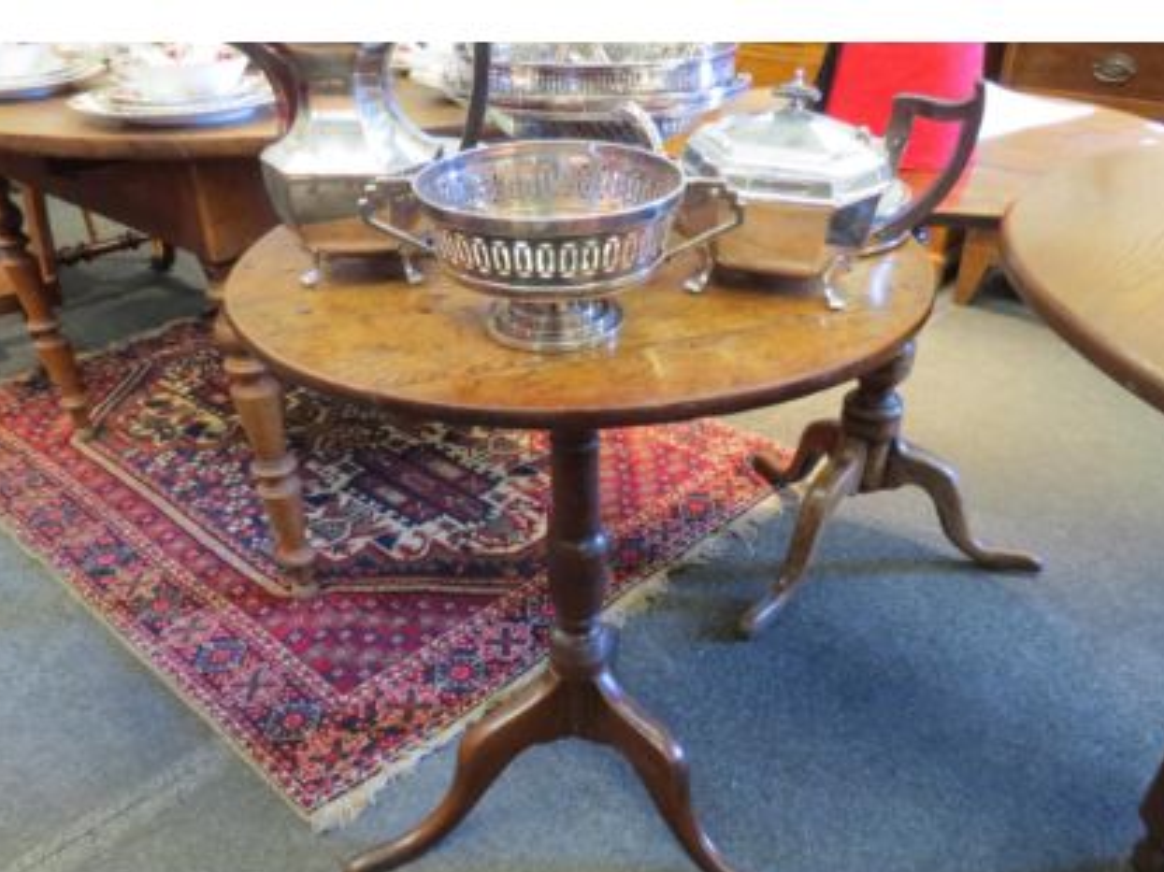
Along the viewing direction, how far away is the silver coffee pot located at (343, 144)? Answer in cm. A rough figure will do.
132 centimeters.
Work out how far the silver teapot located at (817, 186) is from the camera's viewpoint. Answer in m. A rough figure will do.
1.22 meters.
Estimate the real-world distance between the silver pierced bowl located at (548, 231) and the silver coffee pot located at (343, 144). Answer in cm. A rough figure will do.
35 centimeters.
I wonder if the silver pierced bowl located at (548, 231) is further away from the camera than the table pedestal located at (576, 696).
No.
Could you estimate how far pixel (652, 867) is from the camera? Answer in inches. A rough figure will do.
63 inches.
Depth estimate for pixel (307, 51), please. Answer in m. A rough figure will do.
1.29 meters.
